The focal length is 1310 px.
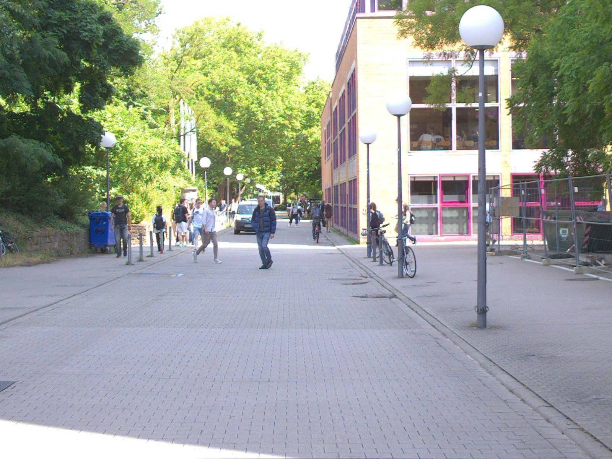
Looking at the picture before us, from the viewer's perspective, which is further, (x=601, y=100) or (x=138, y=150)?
(x=138, y=150)

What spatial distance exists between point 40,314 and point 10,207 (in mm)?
18366

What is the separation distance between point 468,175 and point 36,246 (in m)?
21.6

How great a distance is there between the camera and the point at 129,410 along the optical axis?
9.78 meters

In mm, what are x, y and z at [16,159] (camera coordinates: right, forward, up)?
(-7773, 35155, 1856)

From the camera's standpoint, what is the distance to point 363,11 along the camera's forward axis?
6314 cm

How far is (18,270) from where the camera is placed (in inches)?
1128

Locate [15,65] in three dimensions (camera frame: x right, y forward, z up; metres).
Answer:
(-7.15, 32.19, 4.02)

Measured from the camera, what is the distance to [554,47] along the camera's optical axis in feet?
98.4

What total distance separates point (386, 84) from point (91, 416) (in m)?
44.2

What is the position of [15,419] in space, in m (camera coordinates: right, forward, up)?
(-2.03, 9.16, -1.32)

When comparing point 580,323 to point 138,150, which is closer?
point 580,323

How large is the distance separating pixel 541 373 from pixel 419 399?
1.78 m

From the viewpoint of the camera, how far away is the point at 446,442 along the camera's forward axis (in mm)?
8544

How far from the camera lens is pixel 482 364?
12842 millimetres

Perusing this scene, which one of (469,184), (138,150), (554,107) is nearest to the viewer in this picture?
(554,107)

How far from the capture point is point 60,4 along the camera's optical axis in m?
36.3

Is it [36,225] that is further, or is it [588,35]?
[36,225]

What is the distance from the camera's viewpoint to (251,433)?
344 inches

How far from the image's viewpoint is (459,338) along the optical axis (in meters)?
15.4

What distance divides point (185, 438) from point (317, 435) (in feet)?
2.84

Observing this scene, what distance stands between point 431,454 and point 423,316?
1024cm

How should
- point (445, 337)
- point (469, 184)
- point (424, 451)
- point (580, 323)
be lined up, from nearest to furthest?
1. point (424, 451)
2. point (445, 337)
3. point (580, 323)
4. point (469, 184)
